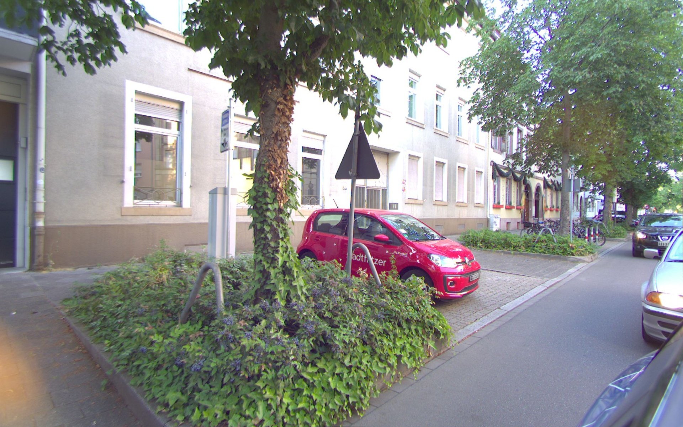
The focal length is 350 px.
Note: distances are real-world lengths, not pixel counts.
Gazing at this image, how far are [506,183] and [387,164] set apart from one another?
13169 mm

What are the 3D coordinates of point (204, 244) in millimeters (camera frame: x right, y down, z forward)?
(-2182, 559, 5832)

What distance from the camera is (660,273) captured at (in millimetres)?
4130

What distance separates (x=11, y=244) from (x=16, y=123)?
2.24 m

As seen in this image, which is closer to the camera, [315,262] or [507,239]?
[315,262]

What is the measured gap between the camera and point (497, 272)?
8700mm

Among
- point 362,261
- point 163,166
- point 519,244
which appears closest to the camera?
point 362,261

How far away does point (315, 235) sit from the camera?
23.0ft

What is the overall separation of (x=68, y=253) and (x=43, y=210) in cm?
89

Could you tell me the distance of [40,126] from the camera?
21.2 feet

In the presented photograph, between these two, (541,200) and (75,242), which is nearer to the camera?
(75,242)

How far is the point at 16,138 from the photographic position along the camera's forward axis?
680cm

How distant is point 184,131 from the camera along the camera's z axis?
8.52 m

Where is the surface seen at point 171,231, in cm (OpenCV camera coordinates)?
(-386, 51, 823)

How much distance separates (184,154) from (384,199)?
29.5ft

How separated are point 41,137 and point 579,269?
12.6 metres

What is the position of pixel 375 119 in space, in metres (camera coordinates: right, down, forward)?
(0.35, -0.80, 3.24)

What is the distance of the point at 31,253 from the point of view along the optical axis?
21.2 ft

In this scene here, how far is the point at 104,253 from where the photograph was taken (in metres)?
7.26

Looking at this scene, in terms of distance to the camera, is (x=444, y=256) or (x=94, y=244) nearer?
(x=444, y=256)

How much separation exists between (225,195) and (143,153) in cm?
1733

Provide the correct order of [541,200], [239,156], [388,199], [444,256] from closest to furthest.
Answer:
[444,256] → [388,199] → [239,156] → [541,200]

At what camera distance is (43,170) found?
6.54 metres
